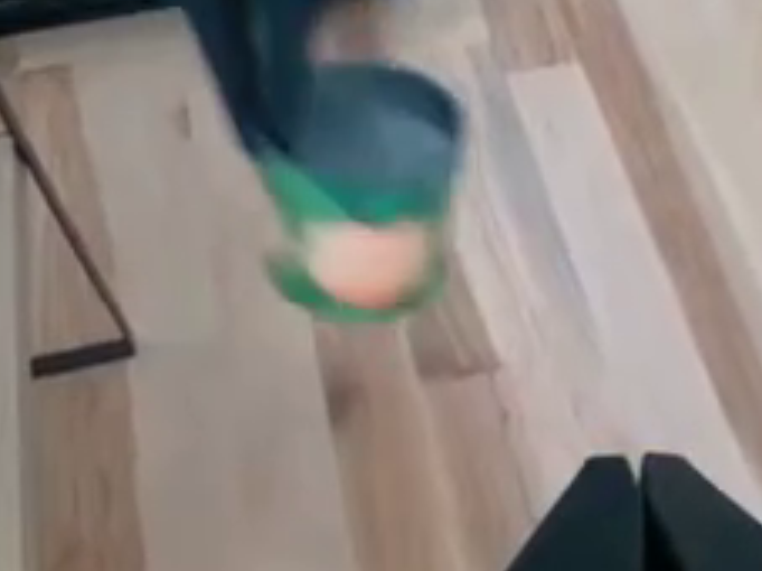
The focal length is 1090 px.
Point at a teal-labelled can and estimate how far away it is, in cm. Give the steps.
Position in the image: (364, 169)
Endpoints: (270, 193), (451, 193)
Span in the image = 451 − 270 = 181 px
Actual span ≈ 5.8 cm
Depth = focal length × actual span ÷ span in the image = 1090 × 5.8 ÷ 181 = 34.9 cm
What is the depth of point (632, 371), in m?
0.518
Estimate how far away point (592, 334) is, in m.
0.530
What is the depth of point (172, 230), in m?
0.564
